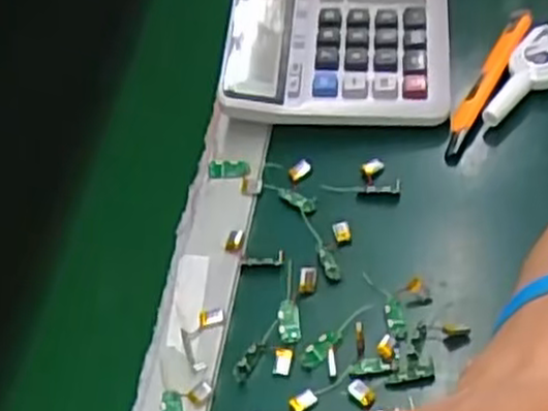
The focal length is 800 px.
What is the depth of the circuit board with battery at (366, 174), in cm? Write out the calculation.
Edges: (320, 185), (401, 189)
True size ≈ 5.4 cm
Apparent size = sqrt((401 - 320)^2 + (189 - 185)^2) = 81 px
Depth = focal length * true size / apparent size = 800 * 5.4 / 81 = 53.3 cm
